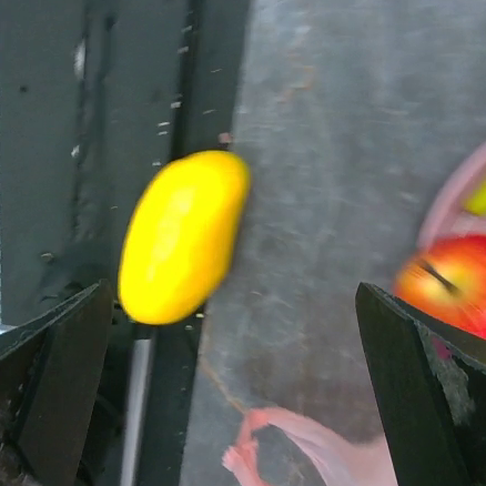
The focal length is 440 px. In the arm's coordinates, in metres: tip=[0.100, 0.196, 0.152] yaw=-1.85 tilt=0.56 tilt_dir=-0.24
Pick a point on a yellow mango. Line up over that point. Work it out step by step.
Yellow mango: at (179, 244)
Spot straight below the gripper: (240, 211)
Offset right in the image ≈ -0.035 m
Offset up in the image ≈ -0.015 m
Image right, in the arm's axes = (cos(yaw), sin(yaw)) = (cos(-1.85), sin(-1.85)) = (-0.276, -0.961)
Image up, in the arm's axes = (-sin(yaw), cos(yaw)) = (0.961, -0.276)
Move = offset right · image right + offset up · image up = -0.035 · (-0.276, -0.961) + (-0.015) · (0.961, -0.276) = (-0.005, 0.038) m
Target = tip + move = (0.100, 0.196) + (-0.005, 0.038) = (0.095, 0.234) m
Length of the move = √((-0.005)² + 0.038²) = 0.038 m
Lined up before the move (within 0.02 m)? 0.038 ≥ 0.02, so no
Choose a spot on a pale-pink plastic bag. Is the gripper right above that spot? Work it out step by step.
Pale-pink plastic bag: at (356, 472)
Spot straight below the gripper: (240, 211)
Offset right in the image ≈ 0.064 m
Offset up in the image ≈ -0.128 m
Image right, in the arm's axes = (cos(yaw), sin(yaw)) = (cos(-1.85), sin(-1.85)) = (-0.276, -0.961)
Image up, in the arm's axes = (-sin(yaw), cos(yaw)) = (0.961, -0.276)
Move = offset right · image right + offset up · image up = 0.064 · (-0.276, -0.961) + (-0.128) · (0.961, -0.276) = (-0.141, -0.026) m
Target = tip + move = (0.100, 0.196) + (-0.141, -0.026) = (-0.041, 0.170) m
Length of the move = √((-0.141)² + (-0.026)²) = 0.143 m
Lined up (within 0.02 m)? 0.143 ≥ 0.02, so no
